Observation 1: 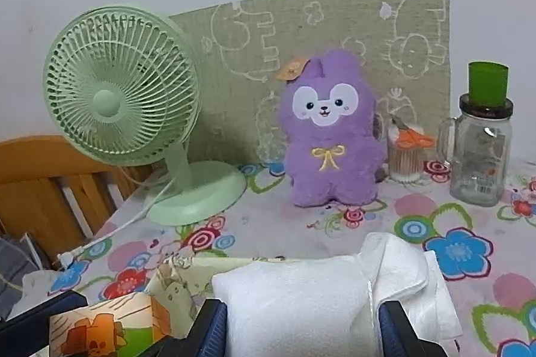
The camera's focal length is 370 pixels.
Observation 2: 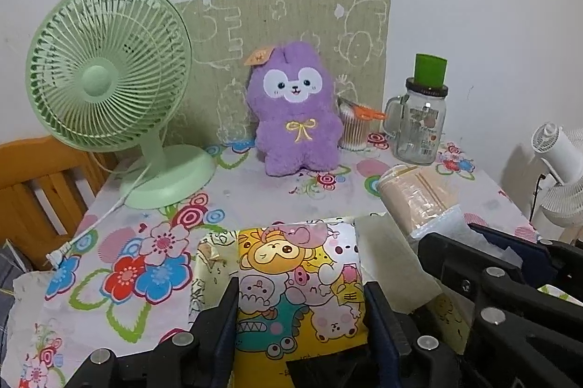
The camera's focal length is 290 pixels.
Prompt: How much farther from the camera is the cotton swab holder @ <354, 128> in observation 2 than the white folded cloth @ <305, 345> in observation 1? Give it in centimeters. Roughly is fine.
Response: 37

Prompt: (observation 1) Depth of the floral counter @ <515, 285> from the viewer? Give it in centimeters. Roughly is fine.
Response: 34

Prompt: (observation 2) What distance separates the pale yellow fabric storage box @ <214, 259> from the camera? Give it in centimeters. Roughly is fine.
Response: 20

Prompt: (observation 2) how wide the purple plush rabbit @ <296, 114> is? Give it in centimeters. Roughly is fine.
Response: 13

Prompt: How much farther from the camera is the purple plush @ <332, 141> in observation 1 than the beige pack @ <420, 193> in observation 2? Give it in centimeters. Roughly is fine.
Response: 34

